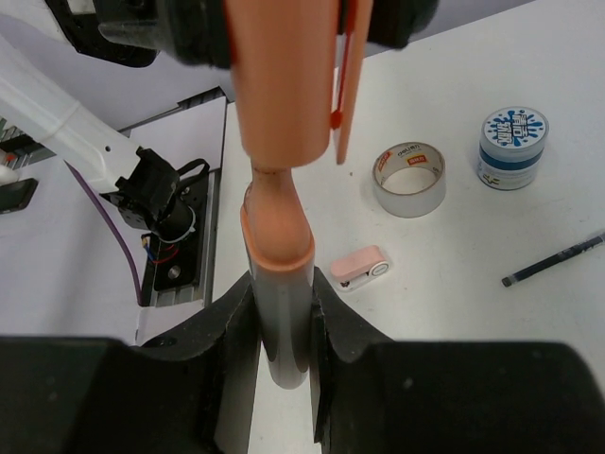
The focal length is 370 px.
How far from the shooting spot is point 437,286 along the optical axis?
15.81 inches

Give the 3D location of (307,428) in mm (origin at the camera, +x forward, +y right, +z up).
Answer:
(371, 5, -198)

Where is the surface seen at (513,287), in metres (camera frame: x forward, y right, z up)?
(0.376, 0.216, -0.056)

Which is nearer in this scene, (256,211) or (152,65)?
(256,211)

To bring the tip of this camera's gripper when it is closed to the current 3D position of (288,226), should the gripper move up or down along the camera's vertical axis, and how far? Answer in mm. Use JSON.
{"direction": "up", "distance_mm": 18}

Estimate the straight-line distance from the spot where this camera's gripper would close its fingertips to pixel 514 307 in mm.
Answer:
312

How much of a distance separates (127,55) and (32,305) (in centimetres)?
56.1

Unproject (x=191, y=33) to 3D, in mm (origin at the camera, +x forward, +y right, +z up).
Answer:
(41, -12, 22)

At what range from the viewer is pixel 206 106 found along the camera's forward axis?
722mm

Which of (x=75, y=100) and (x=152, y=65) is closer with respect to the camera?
(x=75, y=100)

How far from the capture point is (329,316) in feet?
0.303

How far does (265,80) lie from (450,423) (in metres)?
0.043

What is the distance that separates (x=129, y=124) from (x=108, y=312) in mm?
430

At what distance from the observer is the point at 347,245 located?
46.5cm

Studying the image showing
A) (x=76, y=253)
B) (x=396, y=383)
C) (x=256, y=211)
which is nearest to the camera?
(x=396, y=383)

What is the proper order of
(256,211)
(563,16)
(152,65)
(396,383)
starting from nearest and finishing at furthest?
(396,383)
(256,211)
(563,16)
(152,65)

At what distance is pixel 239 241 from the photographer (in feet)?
1.720

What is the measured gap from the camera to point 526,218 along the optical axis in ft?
1.336

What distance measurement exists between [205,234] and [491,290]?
38.1cm

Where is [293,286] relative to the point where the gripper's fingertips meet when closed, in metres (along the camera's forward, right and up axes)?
(-0.062, 0.004, 0.004)

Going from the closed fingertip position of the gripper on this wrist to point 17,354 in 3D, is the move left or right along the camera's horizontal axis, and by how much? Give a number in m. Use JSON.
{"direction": "left", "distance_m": 0.019}

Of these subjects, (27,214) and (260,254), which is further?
(27,214)

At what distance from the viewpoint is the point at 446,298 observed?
0.392 m

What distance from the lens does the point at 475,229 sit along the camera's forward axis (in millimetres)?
420

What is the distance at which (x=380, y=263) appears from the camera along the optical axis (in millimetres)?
411

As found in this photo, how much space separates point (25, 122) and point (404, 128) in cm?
45.7

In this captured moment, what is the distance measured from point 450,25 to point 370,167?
1.103 feet
